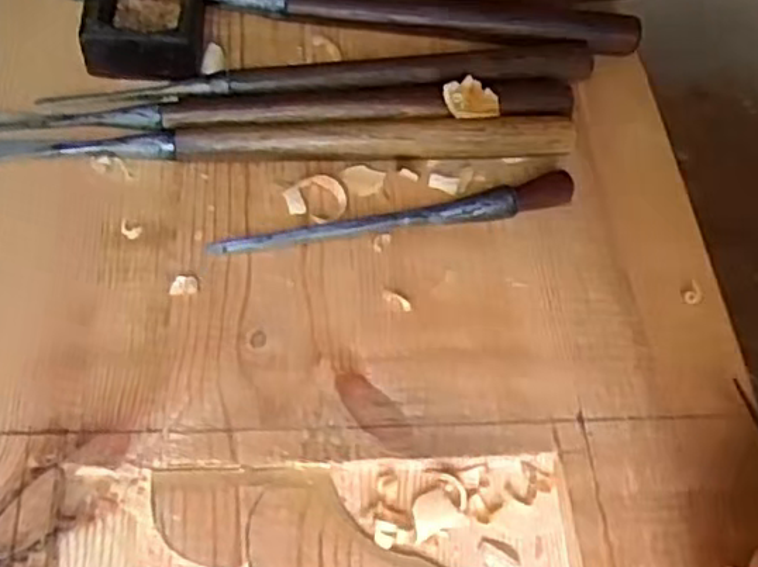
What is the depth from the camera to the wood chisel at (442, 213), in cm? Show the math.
Opposite edges: (219, 255), (572, 181)
True size parallel to the image plane: about 14.1 cm
Apparent size = sqrt((572 - 219)^2 + (255 - 181)^2) = 361 px
Focal length: about 830 px
Depth = focal length * true size / apparent size = 830 * 14.1 / 361 = 32.4 cm
